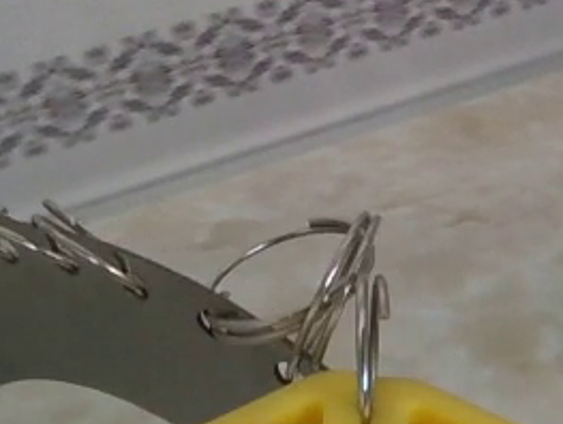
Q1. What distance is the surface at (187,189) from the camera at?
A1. 60.5 cm

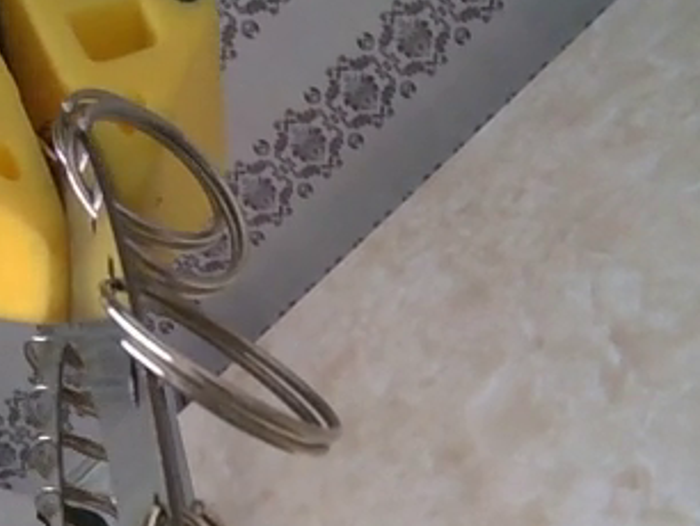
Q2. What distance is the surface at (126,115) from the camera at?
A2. 11.1 cm

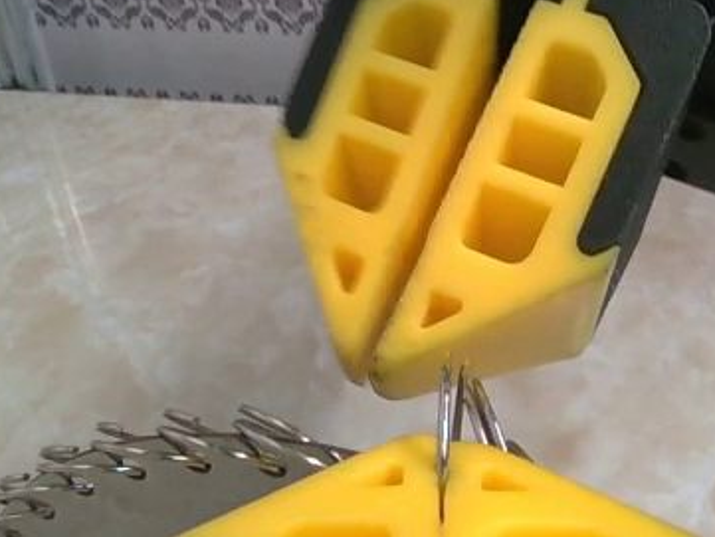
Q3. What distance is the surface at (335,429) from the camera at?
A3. 37.7 cm

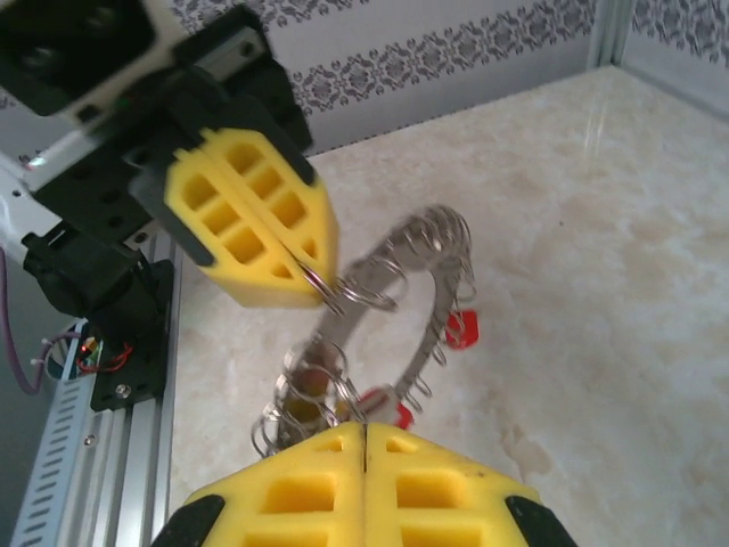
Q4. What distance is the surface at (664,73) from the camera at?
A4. 66.0 cm

